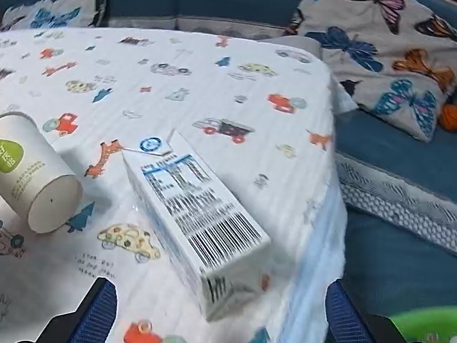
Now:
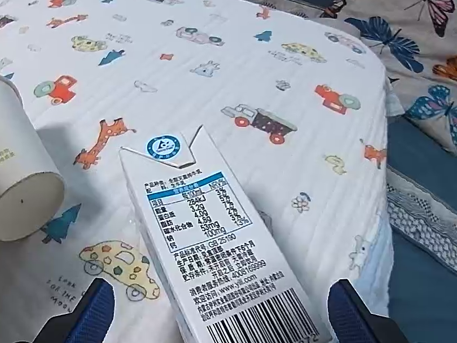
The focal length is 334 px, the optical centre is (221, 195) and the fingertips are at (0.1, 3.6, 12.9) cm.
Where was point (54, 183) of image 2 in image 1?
[74, 184]
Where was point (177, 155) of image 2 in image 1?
[160, 148]
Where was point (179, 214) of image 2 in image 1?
[165, 180]
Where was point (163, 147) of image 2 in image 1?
[150, 144]
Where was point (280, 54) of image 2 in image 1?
[238, 75]
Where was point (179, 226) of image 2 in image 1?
[167, 186]
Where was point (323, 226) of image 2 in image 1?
[280, 195]
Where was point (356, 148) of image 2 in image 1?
[304, 137]
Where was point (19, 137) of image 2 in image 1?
[45, 154]
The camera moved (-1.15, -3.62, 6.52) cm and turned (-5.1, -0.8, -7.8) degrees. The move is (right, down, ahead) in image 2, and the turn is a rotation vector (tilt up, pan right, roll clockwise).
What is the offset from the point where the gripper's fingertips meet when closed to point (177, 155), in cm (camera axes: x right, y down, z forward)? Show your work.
In image 1: (160, 148)
Lens distortion: small
Without the rotation = (160, 148) rotated by (5.1, 0.8, 7.8) degrees = (173, 110)
Parallax in y = 110 - 155 = -45 px
Pixels from centre = 110 - 195 = -85 px
Depth = (focal length * move down - pixels from centre * move ahead) / parallax = (334 * (-3.62) - (-85) * 6.52) / (-45) = (-1209.08 - (-554.2)) / (-45) = -654.88 / (-45) = 14.6 cm
Right of the camera = (x - centre x) * depth / focal length = (177 - 221) * 14.6 / 334 = -1.9 cm
Down from the camera = (y - centre y) * depth / focal length = (155 - 195) * 14.6 / 334 = -1.7 cm
Offset = (right, down, depth) - fingertips = (-1.9, -1.7, 14.6) - (0.1, 3.6, 12.9) = (-2.0, -5.3, 1.7) cm
Would the fingertips close on that exact spot? no
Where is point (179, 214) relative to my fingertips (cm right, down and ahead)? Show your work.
In image 1: (165, 180)
Lens distortion: small
Without the rotation = (165, 180) rotated by (5.1, 0.8, 7.8) degrees = (174, 143)
Parallax in y = 143 - 214 = -71 px
Pixels from centre = 143 - 195 = -52 px
Depth = (focal length * move down - pixels from centre * move ahead) / parallax = (334 * (-3.62) - (-52) * 6.52) / (-71) = (-1209.08 - (-339.04)) / (-71) = -870.04 / (-71) = 12.3 cm
Right of the camera = (x - centre x) * depth / focal length = (179 - 221) * 12.3 / 334 = -1.5 cm
Down from the camera = (y - centre y) * depth / focal length = (214 - 195) * 12.3 / 334 = 0.7 cm
Offset = (right, down, depth) - fingertips = (-1.5, 0.7, 12.3) - (0.1, 3.6, 12.9) = (-1.6, -2.9, -0.6) cm
Would the fingertips close on that exact spot? no
